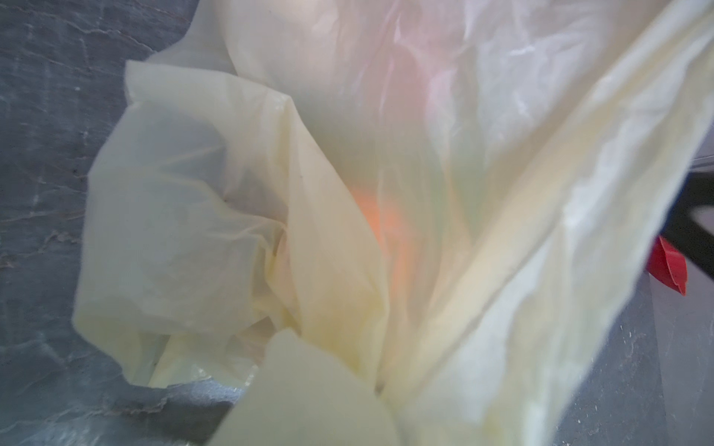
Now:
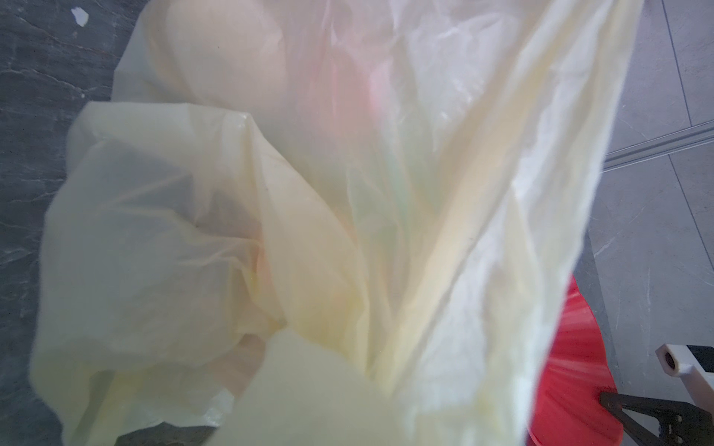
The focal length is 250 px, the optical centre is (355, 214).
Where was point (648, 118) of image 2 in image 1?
out of view
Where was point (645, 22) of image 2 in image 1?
out of view
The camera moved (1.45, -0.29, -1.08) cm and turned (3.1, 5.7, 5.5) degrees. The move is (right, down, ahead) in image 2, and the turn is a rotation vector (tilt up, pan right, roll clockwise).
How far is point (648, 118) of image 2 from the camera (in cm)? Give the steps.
In image 1: out of view, so can't triangulate
Depth: about 60.6 cm
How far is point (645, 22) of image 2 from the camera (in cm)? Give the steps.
In image 1: out of view, so can't triangulate
Depth: about 43.6 cm
